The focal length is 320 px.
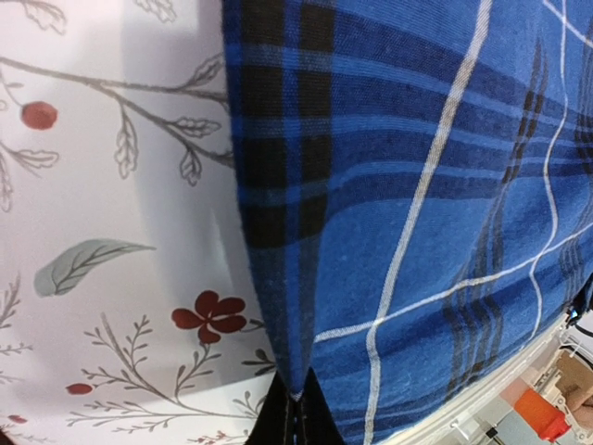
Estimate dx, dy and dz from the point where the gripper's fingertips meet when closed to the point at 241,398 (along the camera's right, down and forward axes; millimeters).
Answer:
(-19, 12, 5)

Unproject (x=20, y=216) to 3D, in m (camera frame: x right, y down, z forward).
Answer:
(-0.057, 0.000, 0.049)

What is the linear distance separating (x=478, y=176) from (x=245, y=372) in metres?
0.095

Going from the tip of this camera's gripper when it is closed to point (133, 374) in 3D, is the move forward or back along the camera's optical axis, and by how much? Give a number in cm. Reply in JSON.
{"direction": "back", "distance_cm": 1.7}

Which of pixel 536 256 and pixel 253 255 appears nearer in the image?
pixel 253 255

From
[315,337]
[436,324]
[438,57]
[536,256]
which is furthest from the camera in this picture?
[536,256]

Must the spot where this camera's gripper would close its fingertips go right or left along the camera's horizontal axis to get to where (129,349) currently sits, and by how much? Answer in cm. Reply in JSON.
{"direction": "left", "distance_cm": 4.5}

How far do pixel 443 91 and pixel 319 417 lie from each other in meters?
0.082

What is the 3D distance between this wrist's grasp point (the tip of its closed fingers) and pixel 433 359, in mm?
56

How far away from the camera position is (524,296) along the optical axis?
0.133 m

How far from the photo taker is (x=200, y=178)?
6.4 centimetres

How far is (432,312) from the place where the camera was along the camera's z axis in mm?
105

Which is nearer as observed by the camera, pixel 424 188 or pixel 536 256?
pixel 424 188

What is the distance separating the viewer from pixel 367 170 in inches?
2.60

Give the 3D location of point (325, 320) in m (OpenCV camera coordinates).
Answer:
(0.009, 0.027, 0.081)

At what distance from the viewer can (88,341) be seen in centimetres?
6.7

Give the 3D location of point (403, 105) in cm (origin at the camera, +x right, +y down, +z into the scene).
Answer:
(2.4, -2.4, 6.2)

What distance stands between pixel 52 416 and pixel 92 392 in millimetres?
24

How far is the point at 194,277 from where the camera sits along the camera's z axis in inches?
2.86

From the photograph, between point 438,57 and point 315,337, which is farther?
point 315,337

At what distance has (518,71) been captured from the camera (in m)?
0.072

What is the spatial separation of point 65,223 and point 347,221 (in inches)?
2.44

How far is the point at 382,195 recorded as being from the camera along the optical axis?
71 millimetres

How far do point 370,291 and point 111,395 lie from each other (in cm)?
8.5

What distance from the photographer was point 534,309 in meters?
0.137

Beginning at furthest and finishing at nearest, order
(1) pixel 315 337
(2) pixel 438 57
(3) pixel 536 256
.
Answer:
1. (3) pixel 536 256
2. (1) pixel 315 337
3. (2) pixel 438 57
